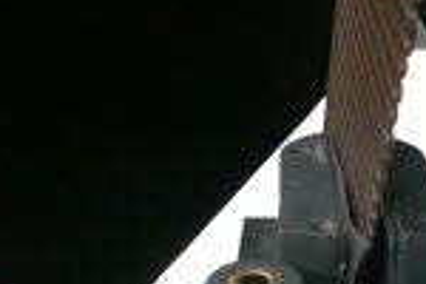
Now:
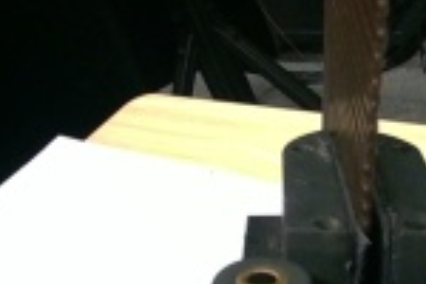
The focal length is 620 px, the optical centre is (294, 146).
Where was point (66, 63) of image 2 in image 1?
[296, 25]
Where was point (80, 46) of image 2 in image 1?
[307, 7]
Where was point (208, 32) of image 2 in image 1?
out of view
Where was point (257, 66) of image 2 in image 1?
out of view
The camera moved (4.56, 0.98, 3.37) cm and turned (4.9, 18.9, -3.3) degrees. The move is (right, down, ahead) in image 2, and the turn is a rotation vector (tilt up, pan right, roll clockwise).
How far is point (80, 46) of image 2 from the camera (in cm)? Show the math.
In image 1: (307, 7)
Lens distortion: small
With the camera's turn undone = (307, 7) rotated by (-4.9, -18.9, 3.3) degrees = (105, 52)
Shift in x = 105 - 80 = 25 px
Pixels from centre = 105 - 294 = -189 px
Depth = (focal length * move right - pixels from centre * move ahead) / shift = (620 * 4.56 - (-189) * 3.37) / 25 = (2827.2 - (-636.93)) / 25 = 3464.13 / 25 = 138.6 cm
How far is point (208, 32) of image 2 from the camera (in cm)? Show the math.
In image 1: out of view, so can't triangulate
Depth by eye ~ 150.2 cm
